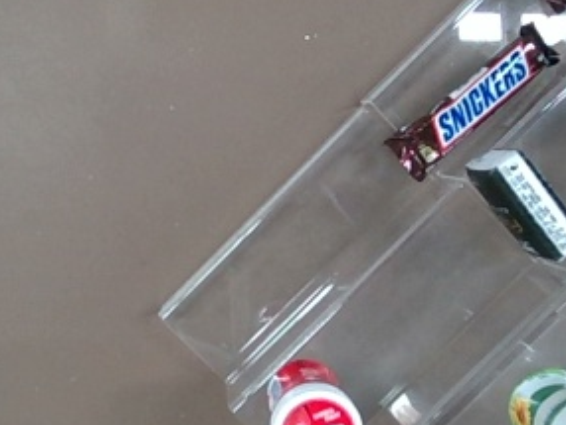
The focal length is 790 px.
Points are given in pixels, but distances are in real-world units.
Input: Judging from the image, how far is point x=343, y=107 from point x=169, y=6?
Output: 15.4 centimeters
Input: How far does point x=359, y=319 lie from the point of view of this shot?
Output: 61.4 centimeters
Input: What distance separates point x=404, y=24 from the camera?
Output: 61.4 centimeters
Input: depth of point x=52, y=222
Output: 59.3 centimeters
